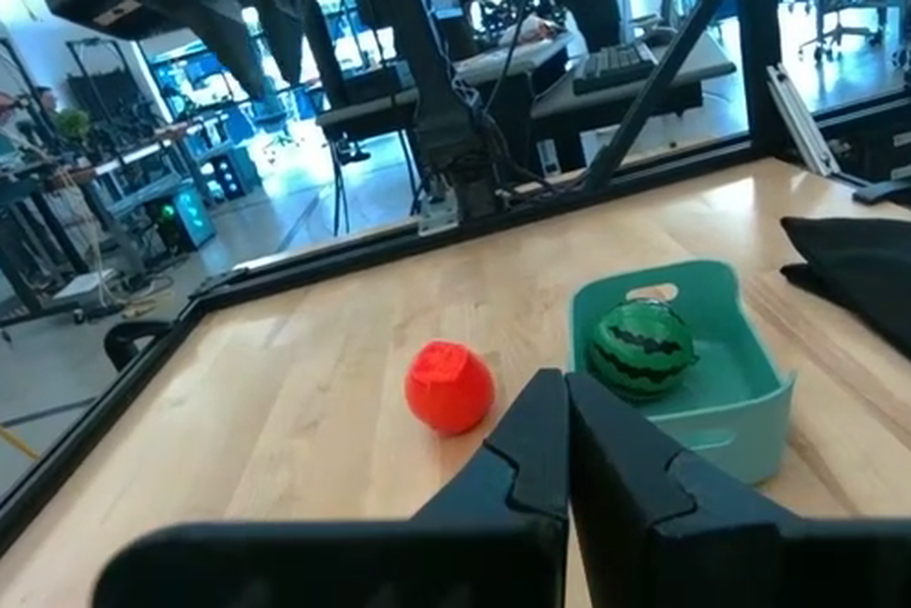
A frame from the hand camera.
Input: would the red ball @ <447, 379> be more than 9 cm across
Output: No.
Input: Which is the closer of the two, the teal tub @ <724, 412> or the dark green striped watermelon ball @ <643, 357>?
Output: The teal tub.
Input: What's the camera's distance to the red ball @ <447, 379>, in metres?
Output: Approximately 0.363 m.
